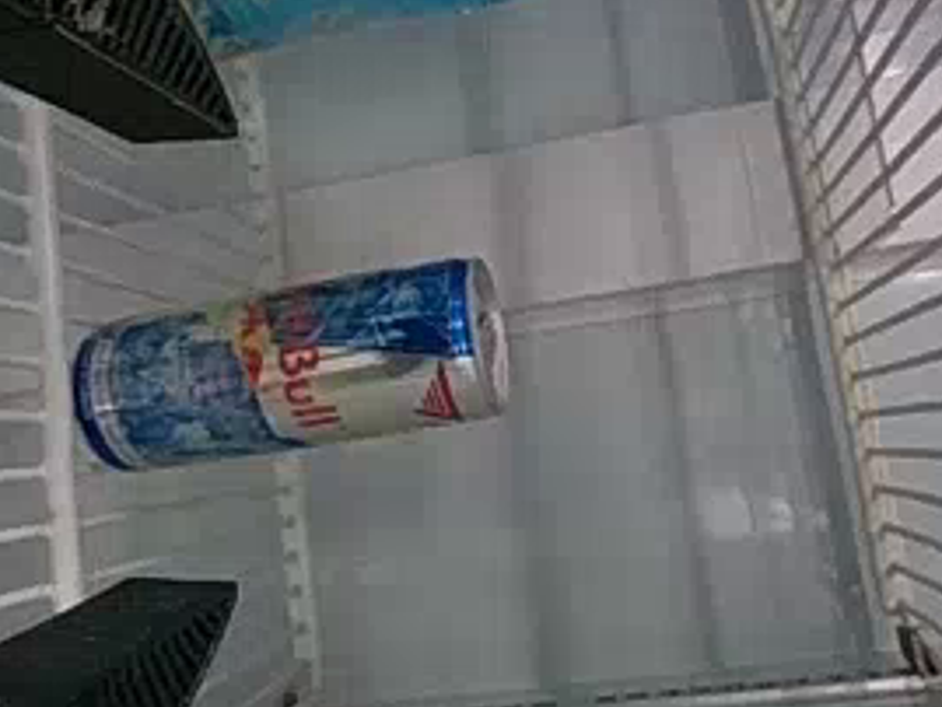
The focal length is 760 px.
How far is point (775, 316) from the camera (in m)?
0.38
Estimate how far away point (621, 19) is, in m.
0.41
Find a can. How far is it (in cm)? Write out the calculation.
Pixel: (348, 358)
Edge pixels: (277, 291), (301, 447)
Size in pixels = sqrt((301 - 277)**2 + (447 - 291)**2) = 158 px
True size ~ 4.9 cm
Depth = focal length * true size / size in pixels = 760 * 4.9 / 158 = 23.6 cm
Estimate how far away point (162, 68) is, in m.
0.15
